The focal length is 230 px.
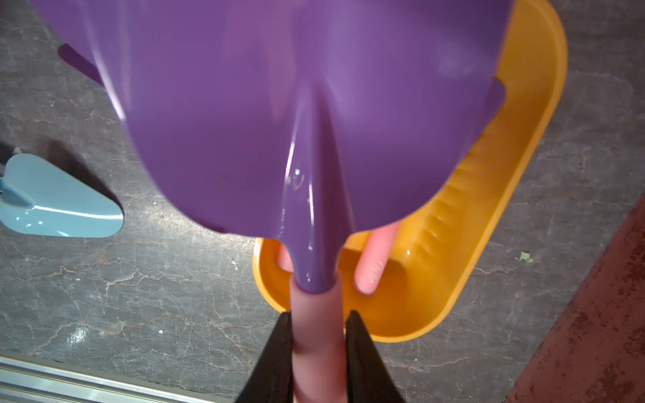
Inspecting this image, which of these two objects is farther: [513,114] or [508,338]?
[508,338]

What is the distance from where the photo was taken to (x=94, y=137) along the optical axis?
0.209m

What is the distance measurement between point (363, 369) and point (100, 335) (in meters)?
0.352

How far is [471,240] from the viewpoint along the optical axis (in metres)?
0.176

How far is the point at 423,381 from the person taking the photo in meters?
0.294

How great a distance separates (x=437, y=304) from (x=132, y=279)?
308 millimetres

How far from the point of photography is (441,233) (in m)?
0.208

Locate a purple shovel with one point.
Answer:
[279,104]

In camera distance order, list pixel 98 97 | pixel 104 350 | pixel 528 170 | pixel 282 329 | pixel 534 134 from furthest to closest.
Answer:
pixel 104 350, pixel 528 170, pixel 98 97, pixel 534 134, pixel 282 329

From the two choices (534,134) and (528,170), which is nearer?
(534,134)

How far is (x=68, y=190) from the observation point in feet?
0.674

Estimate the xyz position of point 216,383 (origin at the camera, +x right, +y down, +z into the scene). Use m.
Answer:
(-0.129, 0.221, 0.288)

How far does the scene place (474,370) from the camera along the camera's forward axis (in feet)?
0.954

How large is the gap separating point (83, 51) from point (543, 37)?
335mm

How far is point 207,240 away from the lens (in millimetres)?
238

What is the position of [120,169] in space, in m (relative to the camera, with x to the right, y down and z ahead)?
(-0.189, -0.025, 0.217)

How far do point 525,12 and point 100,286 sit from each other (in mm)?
430

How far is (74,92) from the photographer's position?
199mm
